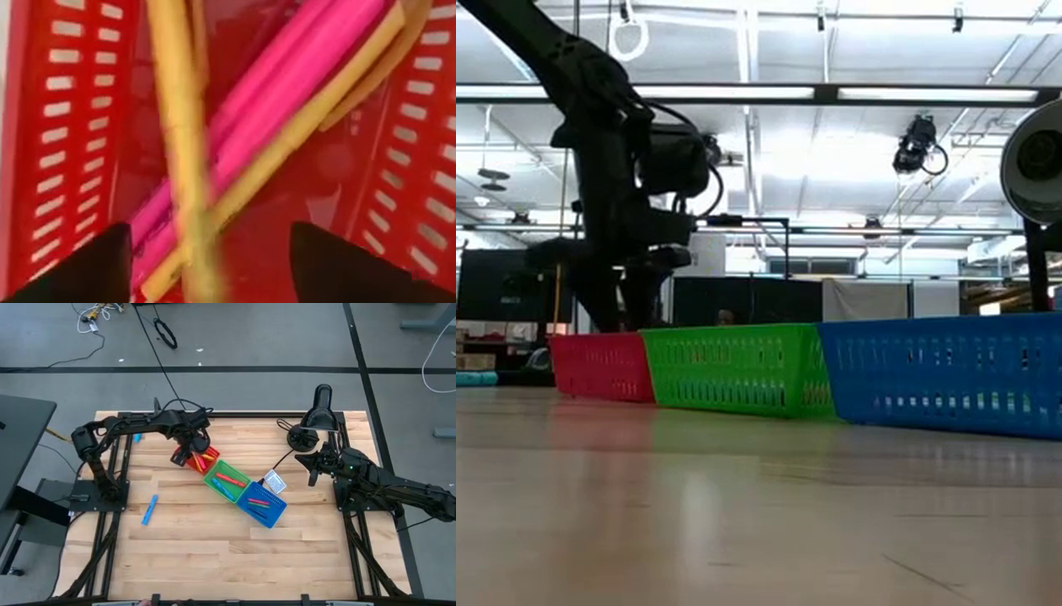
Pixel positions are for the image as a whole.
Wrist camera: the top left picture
Query: Tell me how to nudge the arm so it's aiming right at the red bin seen at (56, 122). I need it in centimetres.
Result: Left 4.1 centimetres; up 2.6 centimetres
Query: With depth held fixed, what translation aligns the gripper with the yellow marker seen at (182, 134)? I need it in centimetres.
Result: Left 0.8 centimetres; up 1.8 centimetres
Query: How far do the fingertips need to slide left or right to match up with the pink marker seen at (283, 79)? I need it in centimetres.
Result: Right 2.2 centimetres
